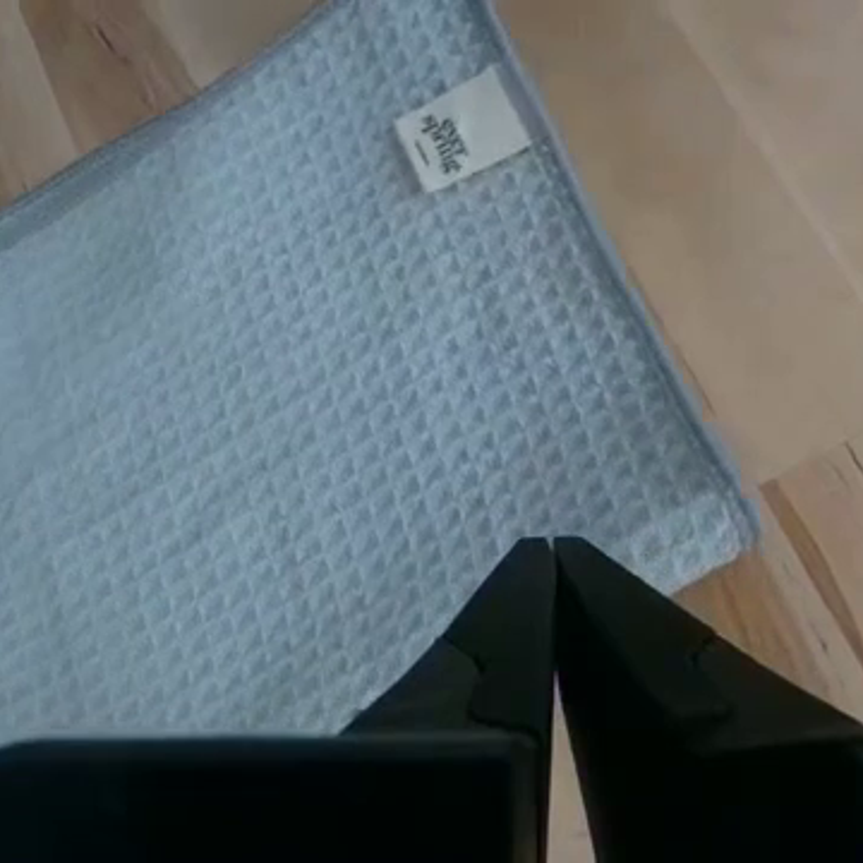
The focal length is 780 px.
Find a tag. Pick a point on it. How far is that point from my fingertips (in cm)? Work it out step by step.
Where the fingertips would meet: pixel (553, 567), depth ≈ 10.9 cm
Tag: pixel (459, 137), depth ≈ 22.0 cm
Forward = object depth - fingertip depth = 22.0 - 10.9 = 11.1 cm
Right of the fingertips ≈ -1.6 cm
Down from the fingertips ≈ -10.3 cm
Distance = √(forward² + right² + down²) = √(11.1² + (-1.6)² + (-10.3)²) = 15.2 cm
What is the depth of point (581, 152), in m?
0.21
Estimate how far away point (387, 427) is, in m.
0.21
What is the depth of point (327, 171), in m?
0.23
